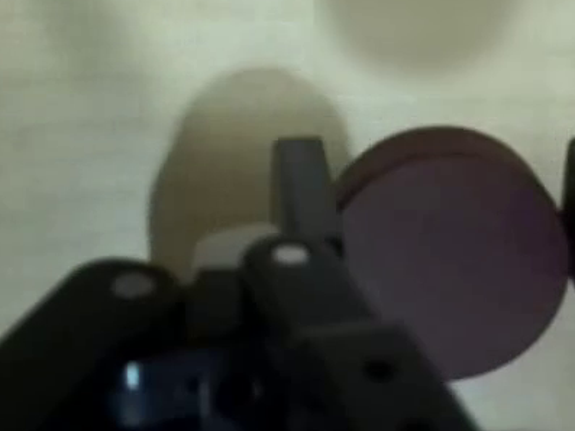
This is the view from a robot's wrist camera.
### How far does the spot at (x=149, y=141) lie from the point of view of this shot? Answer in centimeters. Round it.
Somewhere near 22 cm.

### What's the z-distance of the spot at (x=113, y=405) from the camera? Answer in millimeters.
Estimated at 109 mm.

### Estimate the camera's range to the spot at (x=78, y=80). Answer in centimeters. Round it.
Roughly 22 cm.

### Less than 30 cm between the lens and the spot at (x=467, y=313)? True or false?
true

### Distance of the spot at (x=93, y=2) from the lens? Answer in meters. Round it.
0.21 m from the camera.

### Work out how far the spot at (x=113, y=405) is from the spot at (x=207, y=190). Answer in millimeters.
Best guess: 120 mm.

